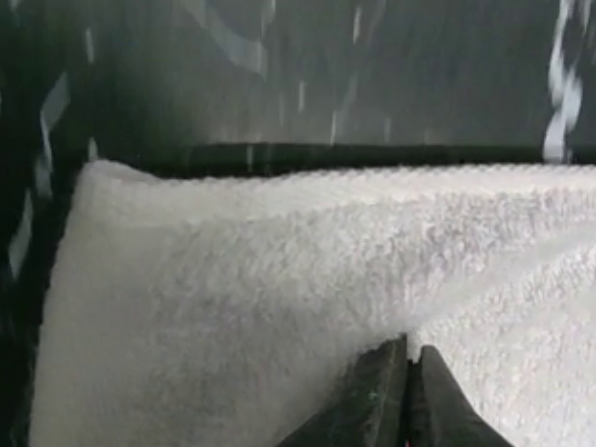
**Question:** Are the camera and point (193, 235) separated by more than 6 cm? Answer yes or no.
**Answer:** Yes.

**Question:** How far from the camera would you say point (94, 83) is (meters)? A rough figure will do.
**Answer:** I'd say 0.11 m.

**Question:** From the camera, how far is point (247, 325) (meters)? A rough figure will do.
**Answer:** It's 0.13 m away.

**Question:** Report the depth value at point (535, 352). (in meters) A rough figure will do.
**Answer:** Close to 0.17 m.

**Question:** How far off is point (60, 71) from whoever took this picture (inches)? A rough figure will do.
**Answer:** Close to 4 in.

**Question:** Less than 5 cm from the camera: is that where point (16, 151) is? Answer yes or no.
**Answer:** No.

